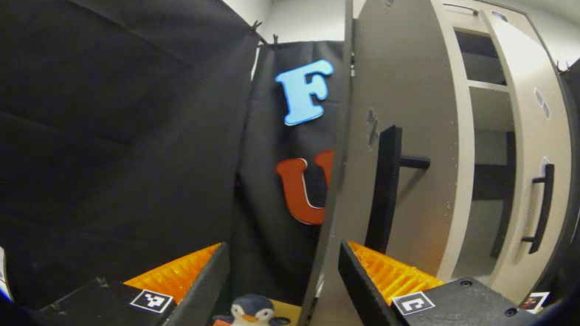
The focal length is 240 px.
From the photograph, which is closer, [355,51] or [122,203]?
[355,51]

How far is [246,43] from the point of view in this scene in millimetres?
1081

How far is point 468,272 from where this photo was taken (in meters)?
0.45

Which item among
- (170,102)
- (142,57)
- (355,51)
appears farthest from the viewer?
(170,102)

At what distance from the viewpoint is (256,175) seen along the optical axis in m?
1.03

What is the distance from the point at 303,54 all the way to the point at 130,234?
3.847 feet

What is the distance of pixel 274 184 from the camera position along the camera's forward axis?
1007 millimetres

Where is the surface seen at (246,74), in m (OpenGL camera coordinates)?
(-0.217, 0.495, -1.095)

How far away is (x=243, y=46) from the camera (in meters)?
1.05

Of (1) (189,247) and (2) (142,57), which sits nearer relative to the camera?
(2) (142,57)

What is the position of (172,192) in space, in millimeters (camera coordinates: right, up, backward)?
(-406, -125, -752)

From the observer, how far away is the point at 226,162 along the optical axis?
1.01 metres

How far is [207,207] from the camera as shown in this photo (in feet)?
3.02

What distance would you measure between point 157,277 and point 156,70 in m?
0.75

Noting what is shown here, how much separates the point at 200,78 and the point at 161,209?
1.833 feet

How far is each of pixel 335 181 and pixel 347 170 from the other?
0.04 meters

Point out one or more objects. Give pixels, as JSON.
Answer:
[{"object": "penguin plush", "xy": [252, 321]}]

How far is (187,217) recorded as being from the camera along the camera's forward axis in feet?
2.69
